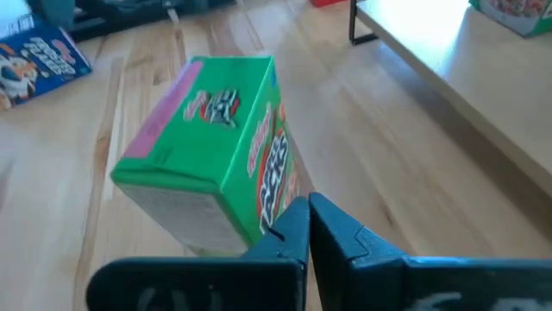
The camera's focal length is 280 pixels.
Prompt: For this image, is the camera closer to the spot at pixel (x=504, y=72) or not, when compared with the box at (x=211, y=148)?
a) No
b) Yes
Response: a

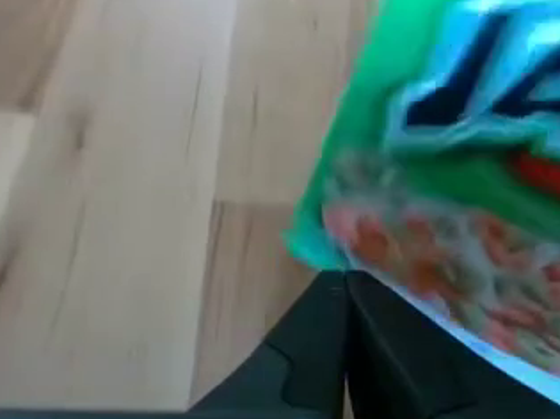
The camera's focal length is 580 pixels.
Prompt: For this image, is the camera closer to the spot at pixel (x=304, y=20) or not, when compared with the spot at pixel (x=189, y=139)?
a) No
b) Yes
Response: a

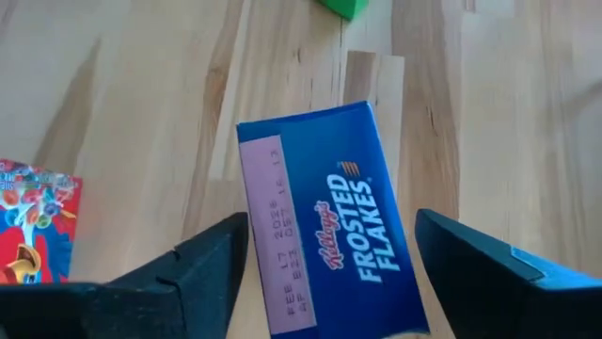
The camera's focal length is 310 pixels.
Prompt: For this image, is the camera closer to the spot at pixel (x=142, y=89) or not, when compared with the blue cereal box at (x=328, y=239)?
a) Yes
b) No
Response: b

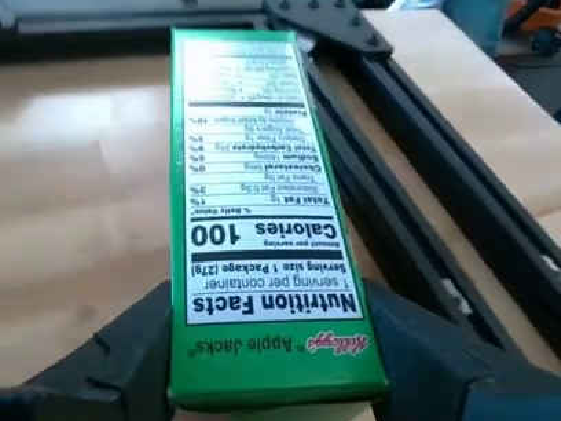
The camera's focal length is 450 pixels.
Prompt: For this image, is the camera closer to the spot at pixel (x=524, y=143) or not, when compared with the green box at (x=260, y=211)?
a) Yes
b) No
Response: b

